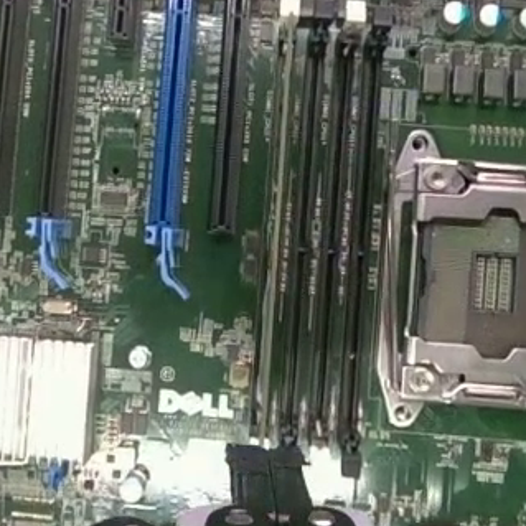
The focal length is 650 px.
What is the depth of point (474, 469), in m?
0.223
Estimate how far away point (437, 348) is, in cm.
22.2
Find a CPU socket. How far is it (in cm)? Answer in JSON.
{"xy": [497, 317], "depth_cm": 22.2}
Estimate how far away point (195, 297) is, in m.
0.229
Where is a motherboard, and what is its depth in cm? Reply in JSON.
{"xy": [307, 154], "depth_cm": 22.9}
